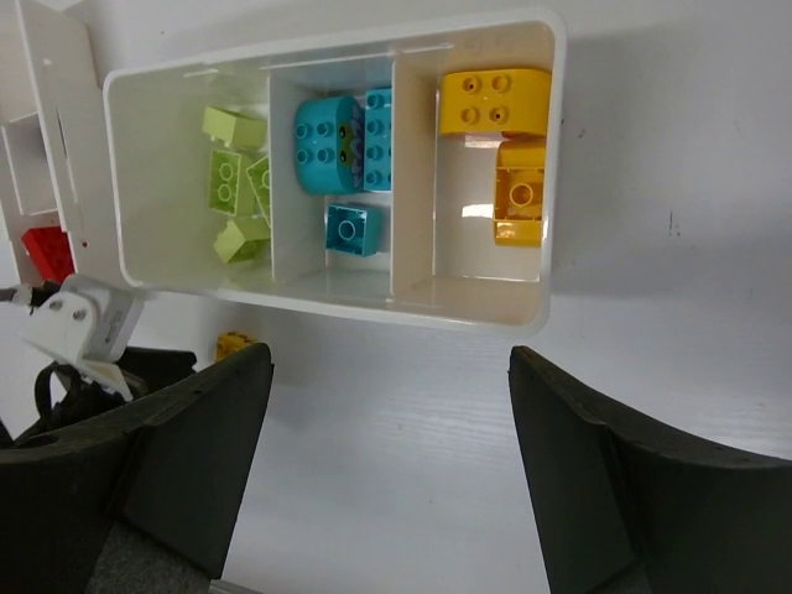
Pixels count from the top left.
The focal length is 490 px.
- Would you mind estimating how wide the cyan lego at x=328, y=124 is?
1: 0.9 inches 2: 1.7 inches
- 2
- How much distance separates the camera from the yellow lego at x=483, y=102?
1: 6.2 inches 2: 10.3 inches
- 2
